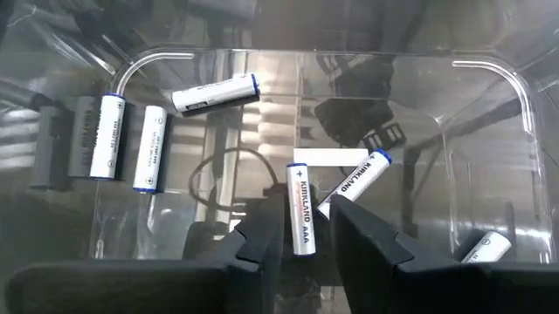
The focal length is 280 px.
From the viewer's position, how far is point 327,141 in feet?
0.475

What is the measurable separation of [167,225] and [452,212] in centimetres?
14.0

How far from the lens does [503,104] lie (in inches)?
5.94

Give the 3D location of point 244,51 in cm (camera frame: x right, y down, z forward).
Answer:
(-2.0, -5.8, 15.3)

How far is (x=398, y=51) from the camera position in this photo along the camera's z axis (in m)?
0.155

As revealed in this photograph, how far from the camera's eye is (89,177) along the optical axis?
13.5 cm

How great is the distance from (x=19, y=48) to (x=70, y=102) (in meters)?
0.044

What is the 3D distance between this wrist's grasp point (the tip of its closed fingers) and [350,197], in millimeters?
34

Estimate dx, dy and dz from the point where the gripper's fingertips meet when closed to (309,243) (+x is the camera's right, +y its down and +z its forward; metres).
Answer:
(0.003, 0.020, 0.022)

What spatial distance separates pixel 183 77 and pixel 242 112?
3.7 cm

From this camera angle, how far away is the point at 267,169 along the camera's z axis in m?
0.142

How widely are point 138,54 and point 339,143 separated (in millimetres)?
117

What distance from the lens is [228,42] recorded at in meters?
0.154

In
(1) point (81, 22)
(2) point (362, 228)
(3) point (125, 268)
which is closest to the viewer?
(3) point (125, 268)

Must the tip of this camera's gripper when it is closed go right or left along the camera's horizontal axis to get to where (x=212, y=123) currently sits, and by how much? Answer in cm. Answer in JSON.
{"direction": "left", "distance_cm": 4.6}

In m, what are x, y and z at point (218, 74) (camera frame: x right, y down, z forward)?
(-0.033, -0.045, 0.150)

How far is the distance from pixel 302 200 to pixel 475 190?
0.291 feet

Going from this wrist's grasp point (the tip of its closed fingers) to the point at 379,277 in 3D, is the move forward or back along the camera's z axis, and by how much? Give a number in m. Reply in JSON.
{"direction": "back", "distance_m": 0.046}

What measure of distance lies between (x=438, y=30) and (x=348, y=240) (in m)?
0.141

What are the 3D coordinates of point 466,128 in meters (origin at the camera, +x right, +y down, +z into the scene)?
(0.098, -0.016, 0.148)

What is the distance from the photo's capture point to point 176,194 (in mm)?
138

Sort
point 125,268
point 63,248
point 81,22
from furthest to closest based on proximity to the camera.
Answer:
point 81,22 > point 63,248 > point 125,268

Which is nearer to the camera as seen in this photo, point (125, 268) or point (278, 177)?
point (125, 268)

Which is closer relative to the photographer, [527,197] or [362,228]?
[362,228]

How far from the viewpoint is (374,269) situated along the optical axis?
6.6 centimetres

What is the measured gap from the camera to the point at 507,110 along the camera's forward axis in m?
0.150

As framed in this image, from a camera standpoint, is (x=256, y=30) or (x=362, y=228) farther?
(x=256, y=30)
